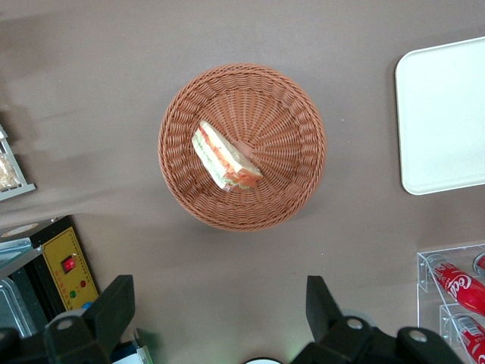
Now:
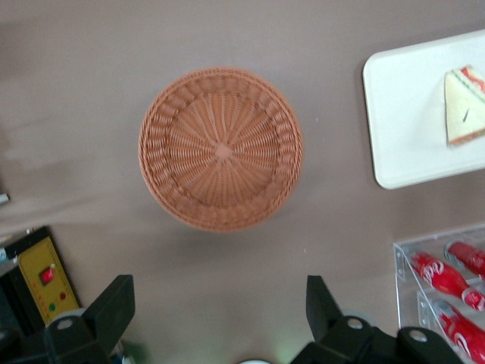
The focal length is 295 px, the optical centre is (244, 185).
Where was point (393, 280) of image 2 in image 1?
[415, 290]
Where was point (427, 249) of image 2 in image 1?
[453, 261]
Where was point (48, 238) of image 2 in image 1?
[70, 228]
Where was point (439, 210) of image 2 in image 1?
[470, 220]
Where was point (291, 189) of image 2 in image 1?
[311, 192]
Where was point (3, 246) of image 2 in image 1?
[28, 235]
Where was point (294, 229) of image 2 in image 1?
[312, 231]
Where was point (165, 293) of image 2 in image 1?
[180, 286]
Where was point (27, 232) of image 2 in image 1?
[52, 221]
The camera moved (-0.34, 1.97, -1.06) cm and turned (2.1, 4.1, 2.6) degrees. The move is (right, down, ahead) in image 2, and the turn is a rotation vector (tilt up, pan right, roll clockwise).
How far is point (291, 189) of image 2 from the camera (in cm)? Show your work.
In image 1: (311, 192)
Lens distortion: small
With the camera's turn undone = (311, 192) rotated by (-2.1, -4.1, -2.6) degrees = (290, 200)
Shift in y = 200 - 189 = 11 px
Pixels from centre = 200 - 185 = 15 px
Depth = (focal length * move down - pixels from centre * move ahead) / shift = (295 * 1.97 - 15 * (-1.06)) / 11 = (581.15 - (-15.9)) / 11 = 597.05 / 11 = 54.3 cm
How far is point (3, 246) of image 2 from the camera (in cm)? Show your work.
In image 1: (28, 235)
Lens distortion: small
With the camera's turn undone = (28, 235) rotated by (-2.1, -4.1, -2.6) degrees = (-5, 260)
Shift in y = 260 - 246 = 14 px
Pixels from centre = 260 - 185 = 75 px
Depth = (focal length * move down - pixels from centre * move ahead) / shift = (295 * 1.97 - 75 * (-1.06)) / 14 = (581.15 - (-79.5)) / 14 = 660.65 / 14 = 47.2 cm
